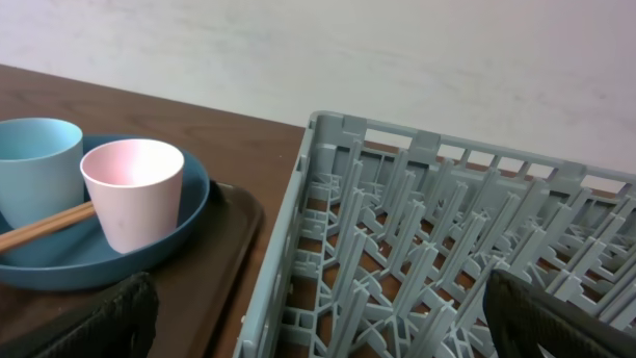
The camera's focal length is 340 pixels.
Question: nearer the camera? the point at (391, 62) or the point at (386, 265)
Answer: point at (386, 265)

Question: nearer the camera? the point at (523, 323) or the point at (352, 30)
Answer: point at (523, 323)

Question: distance camera the point at (75, 24)
[inches] Just the number.
Answer: 22.8

Question: the depth at the point at (142, 29), in inches? Just the number.
Answer: 22.5

Question: How far is the point at (386, 265) to the point at (391, 62), in inches? Just the number.
Answer: 14.2

Question: How far away does the point at (506, 98) sit from the point where this was shot, in inches? Just the number.
Answer: 22.1

Question: How far is the point at (523, 323) to the point at (142, 29), in inches? Just the number.
Answer: 26.4

